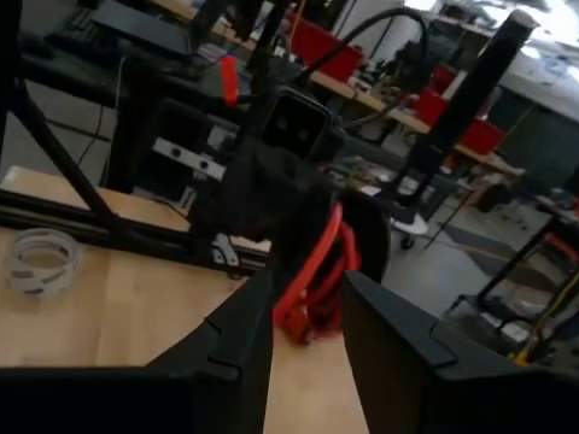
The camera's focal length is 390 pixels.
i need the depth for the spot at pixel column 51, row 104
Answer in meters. Somewhere near 2.525 meters.
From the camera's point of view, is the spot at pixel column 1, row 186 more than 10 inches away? yes
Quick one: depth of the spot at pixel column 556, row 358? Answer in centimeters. I'd estimate 248.6 centimeters.
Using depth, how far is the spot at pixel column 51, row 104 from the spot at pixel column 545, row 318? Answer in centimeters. Estimated: 343.3 centimeters.
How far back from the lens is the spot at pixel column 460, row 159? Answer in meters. Around 3.152 meters.
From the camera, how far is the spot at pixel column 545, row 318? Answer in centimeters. Around 244.8 centimeters.
